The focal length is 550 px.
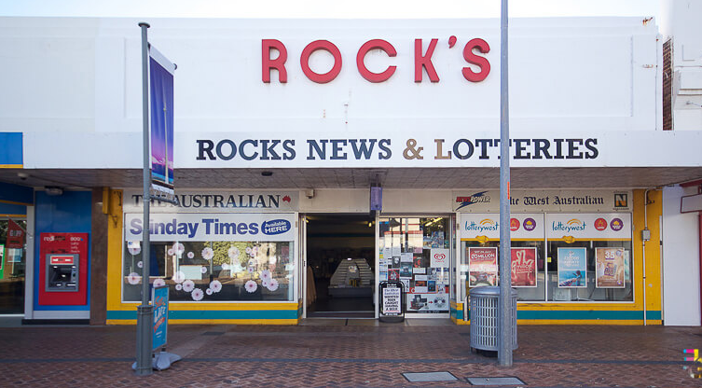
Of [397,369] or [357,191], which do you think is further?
[357,191]

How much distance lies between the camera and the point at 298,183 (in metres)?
11.9

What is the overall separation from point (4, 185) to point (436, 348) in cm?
939

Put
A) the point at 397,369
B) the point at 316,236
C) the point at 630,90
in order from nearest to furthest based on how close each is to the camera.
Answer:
the point at 397,369, the point at 630,90, the point at 316,236

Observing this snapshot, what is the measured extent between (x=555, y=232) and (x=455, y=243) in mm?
2292

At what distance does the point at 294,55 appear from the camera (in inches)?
467

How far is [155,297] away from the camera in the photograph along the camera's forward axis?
8.52m

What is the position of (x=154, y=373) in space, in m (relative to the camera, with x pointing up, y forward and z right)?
(-2.64, 8.15, -2.89)

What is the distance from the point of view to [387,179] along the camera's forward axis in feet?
37.2

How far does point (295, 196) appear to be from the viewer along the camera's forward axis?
1276 centimetres

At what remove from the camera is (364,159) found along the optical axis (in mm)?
9625

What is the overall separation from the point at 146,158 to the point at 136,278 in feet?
18.3

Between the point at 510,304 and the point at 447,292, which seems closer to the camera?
the point at 510,304

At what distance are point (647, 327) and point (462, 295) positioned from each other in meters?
4.05

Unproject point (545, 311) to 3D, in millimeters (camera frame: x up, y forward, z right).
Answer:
(-2678, 12505, 4425)

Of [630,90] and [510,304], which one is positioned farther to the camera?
[630,90]

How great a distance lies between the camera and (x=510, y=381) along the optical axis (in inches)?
302

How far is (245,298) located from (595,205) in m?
8.33

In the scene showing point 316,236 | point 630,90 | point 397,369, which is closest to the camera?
point 397,369

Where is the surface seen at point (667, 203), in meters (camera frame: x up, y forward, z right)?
(-0.22, 12.42, 7.16)

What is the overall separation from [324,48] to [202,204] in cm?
451

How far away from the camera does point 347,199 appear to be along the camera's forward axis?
12868 mm

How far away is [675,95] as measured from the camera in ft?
39.5
